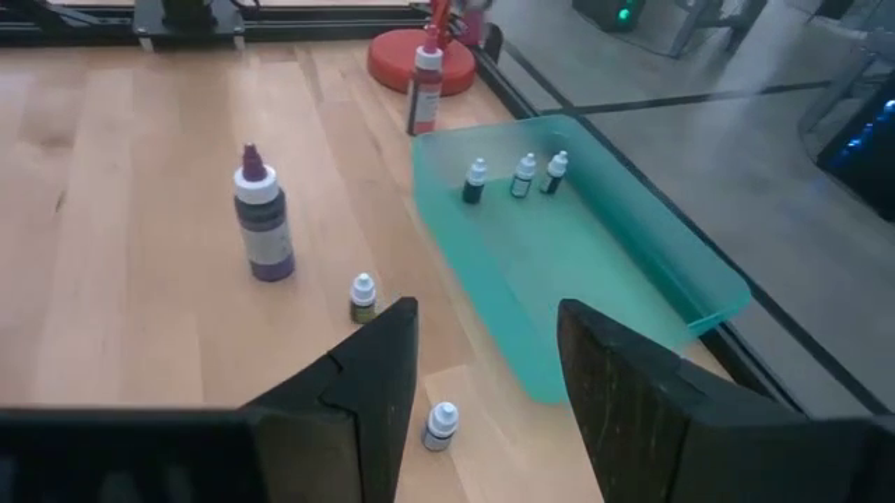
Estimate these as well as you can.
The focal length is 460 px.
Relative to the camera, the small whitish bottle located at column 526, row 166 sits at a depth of 17.8 inches.
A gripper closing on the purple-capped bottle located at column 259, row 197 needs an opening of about 1.2 inches.
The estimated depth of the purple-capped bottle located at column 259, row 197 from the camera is 12.0 inches.
